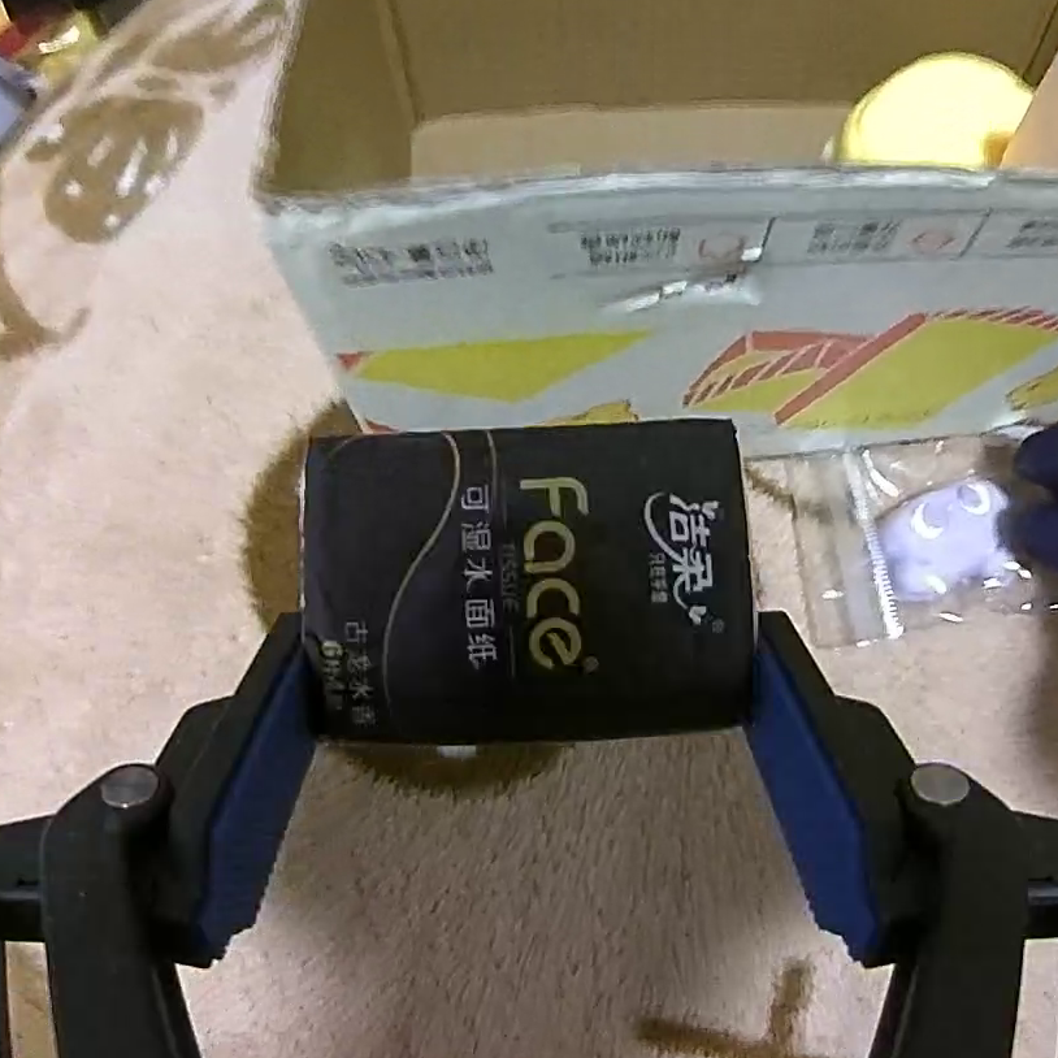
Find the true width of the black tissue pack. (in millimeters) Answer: 43 mm
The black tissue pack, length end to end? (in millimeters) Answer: 63 mm
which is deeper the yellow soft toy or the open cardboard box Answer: The yellow soft toy
